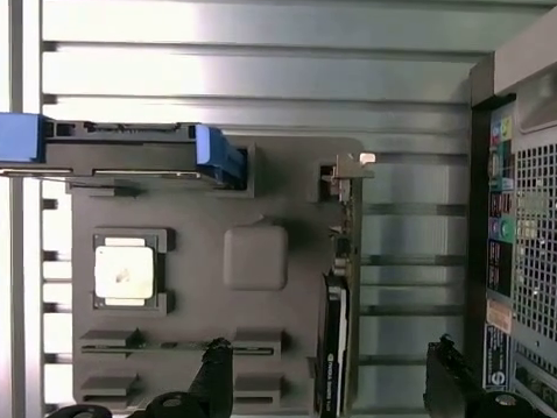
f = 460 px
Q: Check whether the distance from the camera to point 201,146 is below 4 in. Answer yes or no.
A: no
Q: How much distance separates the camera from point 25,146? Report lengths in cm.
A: approximately 19.8 cm
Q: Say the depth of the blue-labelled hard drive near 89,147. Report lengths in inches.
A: approximately 8.0 in
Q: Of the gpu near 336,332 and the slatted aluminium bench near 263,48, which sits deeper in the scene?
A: the slatted aluminium bench
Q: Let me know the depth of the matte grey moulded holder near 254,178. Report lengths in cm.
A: approximately 31.0 cm
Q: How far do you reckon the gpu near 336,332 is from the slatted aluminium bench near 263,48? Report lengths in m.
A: approximately 0.218 m
